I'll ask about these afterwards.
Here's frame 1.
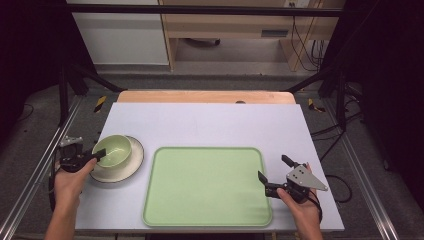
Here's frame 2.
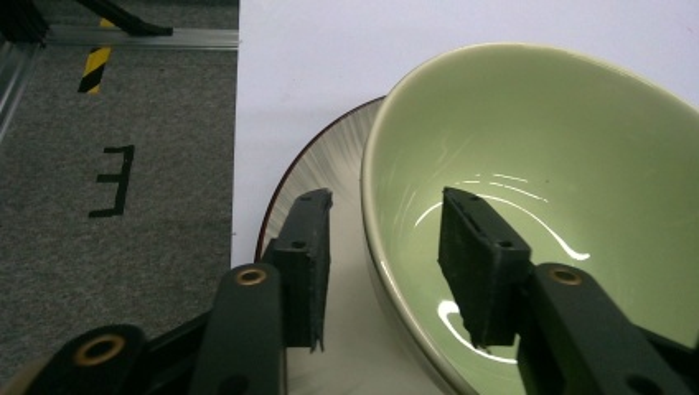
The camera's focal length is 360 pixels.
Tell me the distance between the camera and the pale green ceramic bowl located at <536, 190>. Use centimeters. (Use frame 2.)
14.7
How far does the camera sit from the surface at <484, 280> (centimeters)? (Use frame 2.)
7.3
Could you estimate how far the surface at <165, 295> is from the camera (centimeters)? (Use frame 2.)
76.1
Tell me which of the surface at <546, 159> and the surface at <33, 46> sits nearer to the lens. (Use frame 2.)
surface at <546, 159>
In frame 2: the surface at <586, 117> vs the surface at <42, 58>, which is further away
surface at <42, 58>
